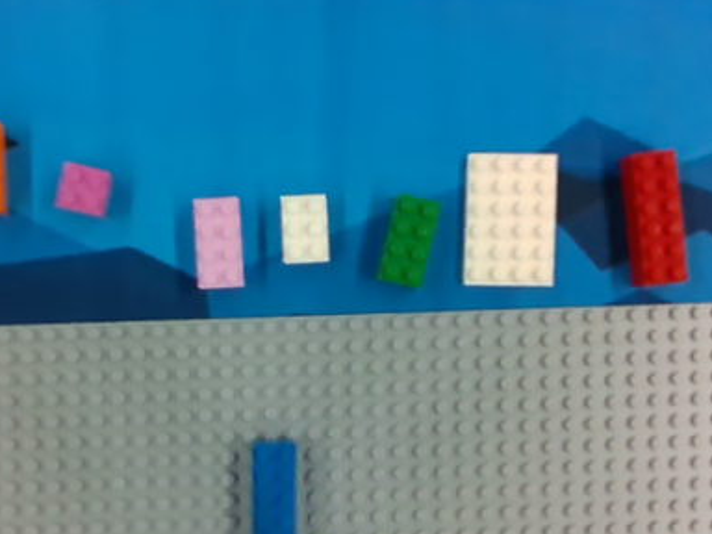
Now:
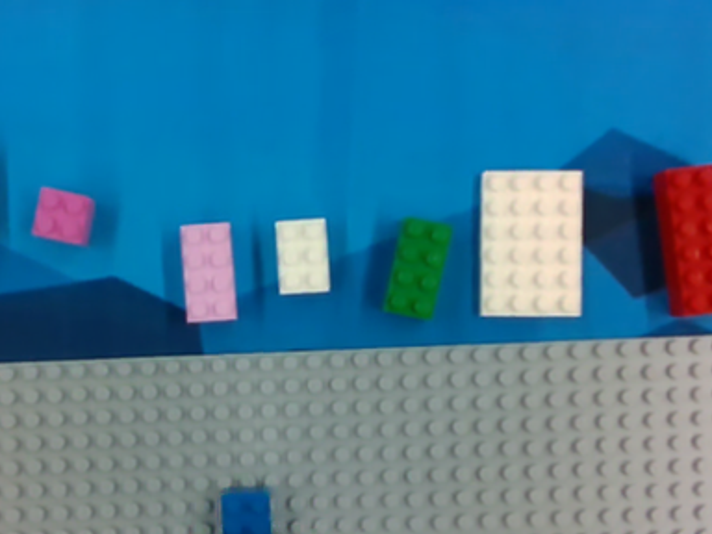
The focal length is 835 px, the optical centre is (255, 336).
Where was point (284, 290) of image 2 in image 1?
[288, 260]
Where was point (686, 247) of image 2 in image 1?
[649, 224]
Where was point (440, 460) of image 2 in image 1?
[424, 418]
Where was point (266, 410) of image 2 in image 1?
[268, 371]
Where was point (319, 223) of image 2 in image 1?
[321, 198]
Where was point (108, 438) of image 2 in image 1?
[121, 396]
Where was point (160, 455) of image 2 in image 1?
[169, 411]
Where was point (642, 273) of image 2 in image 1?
[608, 248]
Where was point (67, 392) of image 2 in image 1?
[84, 352]
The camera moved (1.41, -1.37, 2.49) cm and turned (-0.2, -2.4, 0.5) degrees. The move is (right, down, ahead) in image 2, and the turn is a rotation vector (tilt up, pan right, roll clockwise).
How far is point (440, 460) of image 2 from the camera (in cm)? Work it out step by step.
Same point in image 1: (424, 418)
Lens distortion: small
With the camera's turn undone = (424, 418) rotated by (0.2, 2.4, -0.5) degrees = (461, 414)
Parallax in y = 414 - 460 = -46 px
Pixels from centre = 414 - 336 = 78 px
Depth = (focal length × move down - pixels from centre × move ahead) / parallax = (835 × (-1.37) - 78 × 2.49) / (-46) = (-1143.95 - 194.22) / (-46) = -1338.17 / (-46) = 29.1 cm
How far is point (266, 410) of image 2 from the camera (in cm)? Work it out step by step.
Same point in image 1: (268, 371)
Lens distortion: small
With the camera's turn undone = (268, 371) rotated by (0.2, 2.4, -0.5) degrees = (303, 368)
Parallax in y = 368 - 410 = -42 px
Pixels from centre = 368 - 336 = 32 px
Depth = (focal length × move down - pixels from centre × move ahead) / parallax = (835 × (-1.37) - 32 × 2.49) / (-42) = (-1143.95 - 79.68) / (-42) = -1223.63 / (-42) = 29.1 cm
